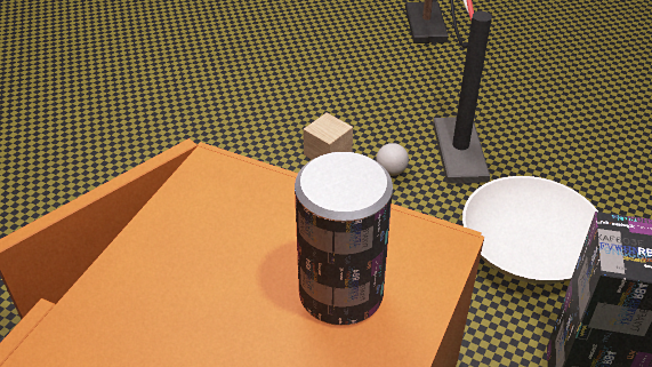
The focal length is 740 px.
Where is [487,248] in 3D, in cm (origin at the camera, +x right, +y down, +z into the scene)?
(18.5, 7.5, 85.8)

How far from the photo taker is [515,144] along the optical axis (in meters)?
1.002

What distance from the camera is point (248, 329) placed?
55.9 centimetres

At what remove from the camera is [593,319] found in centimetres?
62.1

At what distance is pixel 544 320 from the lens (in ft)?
2.610

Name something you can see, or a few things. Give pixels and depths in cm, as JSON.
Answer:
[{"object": "box", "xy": [620, 311], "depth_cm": 60.7}, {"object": "ball", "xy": [393, 158], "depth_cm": 92.9}, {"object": "can", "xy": [341, 236], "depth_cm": 48.8}]

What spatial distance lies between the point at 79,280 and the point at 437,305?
0.931ft

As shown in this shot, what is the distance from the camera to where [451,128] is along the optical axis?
1.003 meters

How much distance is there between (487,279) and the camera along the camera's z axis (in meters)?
0.836

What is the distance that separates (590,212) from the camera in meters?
0.861

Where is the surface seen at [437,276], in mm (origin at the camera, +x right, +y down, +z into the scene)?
(89, 74, 596)

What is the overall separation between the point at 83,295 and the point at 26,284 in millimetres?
103

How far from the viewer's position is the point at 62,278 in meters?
0.680

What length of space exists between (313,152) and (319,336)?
442 millimetres
